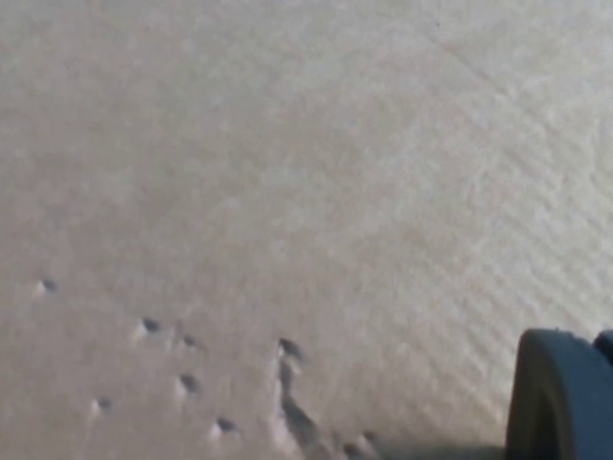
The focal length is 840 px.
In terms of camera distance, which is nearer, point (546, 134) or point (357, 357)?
point (357, 357)

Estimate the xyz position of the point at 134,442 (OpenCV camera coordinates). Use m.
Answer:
(-0.024, 0.030, 0.119)

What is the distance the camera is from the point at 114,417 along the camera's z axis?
0.120m

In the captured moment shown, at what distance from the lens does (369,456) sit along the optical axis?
12.2 centimetres

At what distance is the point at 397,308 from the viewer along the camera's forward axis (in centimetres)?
13.5

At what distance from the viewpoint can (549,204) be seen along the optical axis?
0.496ft

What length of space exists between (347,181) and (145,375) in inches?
1.93

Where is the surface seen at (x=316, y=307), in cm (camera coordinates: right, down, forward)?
(0.2, 1.2, 13.3)

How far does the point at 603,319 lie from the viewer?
0.140m

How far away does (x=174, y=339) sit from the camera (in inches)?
5.02

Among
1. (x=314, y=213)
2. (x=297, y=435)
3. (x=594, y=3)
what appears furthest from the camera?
(x=594, y=3)

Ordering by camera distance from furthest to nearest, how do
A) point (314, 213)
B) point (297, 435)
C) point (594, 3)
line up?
point (594, 3) → point (314, 213) → point (297, 435)

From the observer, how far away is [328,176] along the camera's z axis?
0.483ft

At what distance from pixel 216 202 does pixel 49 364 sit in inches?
1.50

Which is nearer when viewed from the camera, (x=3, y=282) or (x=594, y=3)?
(x=3, y=282)

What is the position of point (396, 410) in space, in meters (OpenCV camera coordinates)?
(0.013, 0.027, 0.126)

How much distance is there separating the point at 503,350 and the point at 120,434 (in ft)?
0.196

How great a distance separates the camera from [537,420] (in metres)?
0.107

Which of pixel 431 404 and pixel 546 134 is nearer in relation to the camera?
pixel 431 404

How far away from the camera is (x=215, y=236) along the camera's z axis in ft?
0.452

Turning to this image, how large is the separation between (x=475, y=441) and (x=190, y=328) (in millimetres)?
45

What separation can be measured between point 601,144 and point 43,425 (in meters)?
0.110
